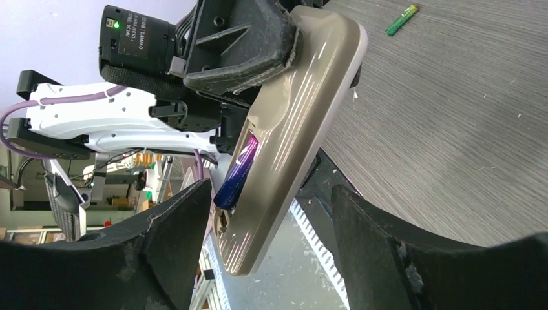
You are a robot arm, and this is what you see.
Would a hand coming straight in from the right edge of the frame pass the green battery located at [391, 31]'s horizontal position before reaching the purple battery located at [227, 196]'s?
1: yes
2: no
Answer: 1
Seen by the camera, which item is not farther left, the green battery located at [391, 31] or the purple battery located at [227, 196]?
1: the purple battery
2: the green battery
Answer: 2
